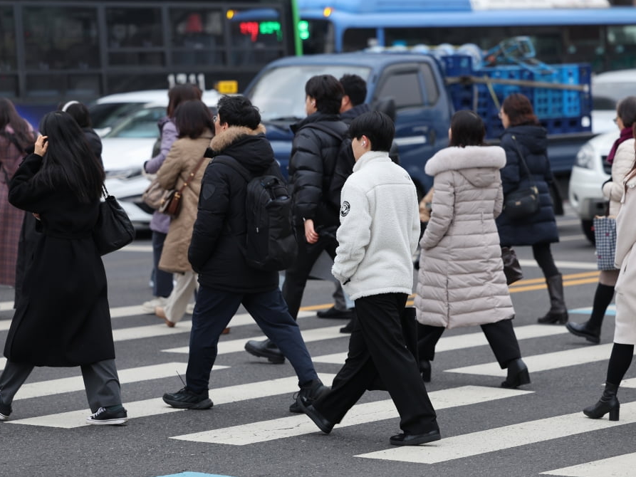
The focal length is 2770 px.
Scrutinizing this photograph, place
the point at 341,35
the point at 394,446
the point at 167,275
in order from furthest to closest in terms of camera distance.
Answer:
the point at 341,35
the point at 167,275
the point at 394,446

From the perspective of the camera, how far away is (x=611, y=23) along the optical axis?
173ft

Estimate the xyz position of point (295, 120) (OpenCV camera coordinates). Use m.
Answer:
(-0.23, -1.21, 28.48)

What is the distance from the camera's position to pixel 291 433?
13591mm

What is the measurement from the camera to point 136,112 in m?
34.4

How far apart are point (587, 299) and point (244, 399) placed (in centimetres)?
847

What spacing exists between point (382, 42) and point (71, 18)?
394 inches

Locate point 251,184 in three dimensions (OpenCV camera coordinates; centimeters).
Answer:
(-34, -28, 1422)

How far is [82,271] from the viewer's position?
536 inches

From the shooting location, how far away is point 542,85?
34.6m

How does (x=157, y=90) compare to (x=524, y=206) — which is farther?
(x=157, y=90)

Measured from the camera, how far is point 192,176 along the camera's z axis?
19.5 metres

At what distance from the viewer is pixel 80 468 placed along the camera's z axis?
39.6 ft

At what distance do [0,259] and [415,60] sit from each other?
408 inches

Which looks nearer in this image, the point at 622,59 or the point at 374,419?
the point at 374,419

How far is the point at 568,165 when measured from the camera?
3484 cm

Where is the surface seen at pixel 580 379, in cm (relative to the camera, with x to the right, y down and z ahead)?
(157, 84, 1660)

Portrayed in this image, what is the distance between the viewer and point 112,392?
544 inches

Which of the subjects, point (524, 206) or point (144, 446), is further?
point (524, 206)

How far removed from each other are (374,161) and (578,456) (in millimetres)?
1712

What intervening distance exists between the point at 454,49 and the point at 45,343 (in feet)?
77.3

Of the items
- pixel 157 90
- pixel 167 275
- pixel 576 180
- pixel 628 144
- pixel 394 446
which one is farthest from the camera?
pixel 157 90

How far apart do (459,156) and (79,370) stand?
285 centimetres
